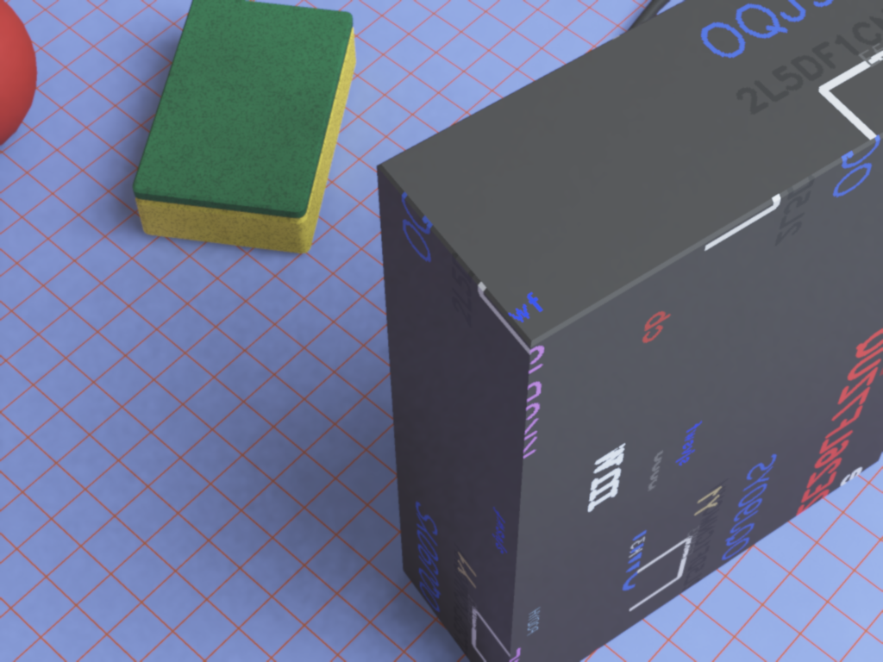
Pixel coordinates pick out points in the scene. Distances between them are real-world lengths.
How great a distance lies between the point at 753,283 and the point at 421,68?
307 mm

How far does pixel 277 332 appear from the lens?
2.008 feet

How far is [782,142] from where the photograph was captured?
38.1 centimetres

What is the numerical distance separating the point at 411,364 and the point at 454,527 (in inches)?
2.55

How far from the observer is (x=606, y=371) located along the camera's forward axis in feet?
1.266

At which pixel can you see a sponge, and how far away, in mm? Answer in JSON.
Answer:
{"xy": [247, 125], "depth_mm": 628}

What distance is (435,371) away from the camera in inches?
16.46

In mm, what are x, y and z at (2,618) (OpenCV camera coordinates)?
(-144, 94, 553)

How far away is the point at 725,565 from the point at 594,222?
225 mm

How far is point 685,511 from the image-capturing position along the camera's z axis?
495 mm

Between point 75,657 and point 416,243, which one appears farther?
point 75,657

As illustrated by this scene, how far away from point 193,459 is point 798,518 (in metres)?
0.207

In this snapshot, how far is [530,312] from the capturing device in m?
0.357

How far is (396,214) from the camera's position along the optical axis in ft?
1.261

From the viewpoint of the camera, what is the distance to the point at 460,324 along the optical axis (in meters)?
0.385

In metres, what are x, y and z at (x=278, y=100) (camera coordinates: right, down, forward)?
(-0.061, -0.086, 0.634)

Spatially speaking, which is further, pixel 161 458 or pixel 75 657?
pixel 161 458
